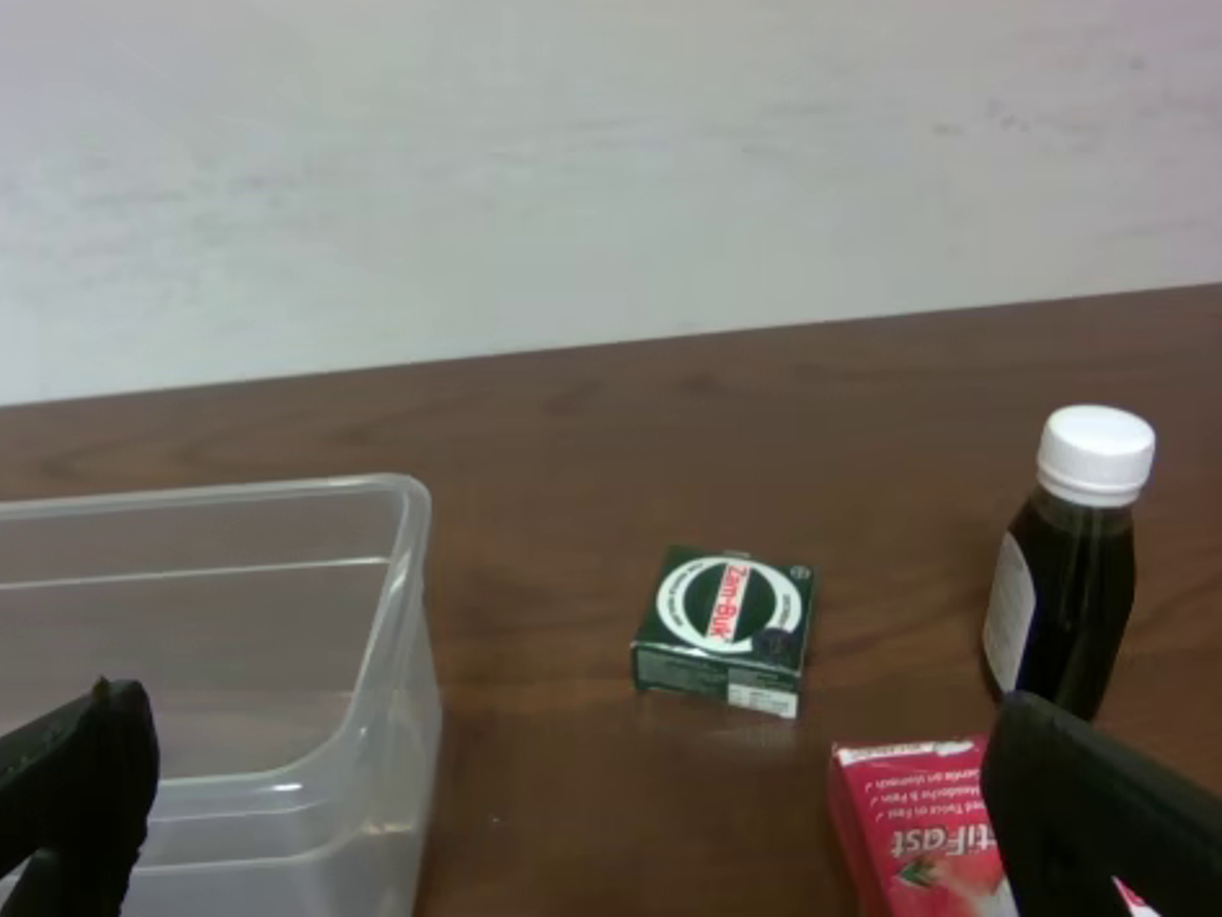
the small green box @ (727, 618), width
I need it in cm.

About 6.0 cm.

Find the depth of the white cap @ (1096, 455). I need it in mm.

About 247 mm.

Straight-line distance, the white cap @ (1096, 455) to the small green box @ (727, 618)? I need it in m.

About 0.137 m.

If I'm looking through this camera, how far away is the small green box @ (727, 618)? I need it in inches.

About 12.6 in.

